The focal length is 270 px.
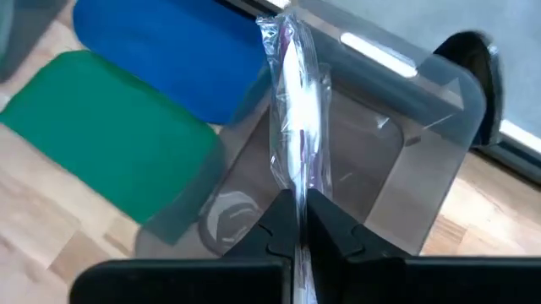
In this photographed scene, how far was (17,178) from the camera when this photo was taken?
232 millimetres

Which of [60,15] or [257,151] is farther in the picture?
[60,15]

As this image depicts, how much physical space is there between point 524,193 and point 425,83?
135 millimetres

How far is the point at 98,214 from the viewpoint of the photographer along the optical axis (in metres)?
0.226

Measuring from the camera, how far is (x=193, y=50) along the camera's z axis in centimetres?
24.6

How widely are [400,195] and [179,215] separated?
0.183 meters

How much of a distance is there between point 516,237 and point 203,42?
0.313m

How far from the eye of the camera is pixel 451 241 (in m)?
0.220

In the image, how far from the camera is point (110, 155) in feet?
0.762

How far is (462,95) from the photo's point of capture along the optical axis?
183mm

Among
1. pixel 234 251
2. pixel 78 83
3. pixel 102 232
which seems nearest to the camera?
pixel 234 251

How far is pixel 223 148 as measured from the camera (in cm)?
23.2

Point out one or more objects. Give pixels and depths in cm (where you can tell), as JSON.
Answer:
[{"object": "blue lid", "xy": [169, 51], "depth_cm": 24.7}, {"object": "wrapped toothbrush", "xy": [295, 100]}, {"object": "clear bin", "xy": [397, 160]}]

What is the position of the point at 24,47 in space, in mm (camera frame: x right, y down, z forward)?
(-233, -96, 250)

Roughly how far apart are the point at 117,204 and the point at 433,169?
10.49 inches

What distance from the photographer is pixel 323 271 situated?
72 millimetres

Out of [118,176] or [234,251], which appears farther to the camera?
[118,176]

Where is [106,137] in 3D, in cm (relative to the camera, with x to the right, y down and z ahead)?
(-14.7, -1.2, 23.5)
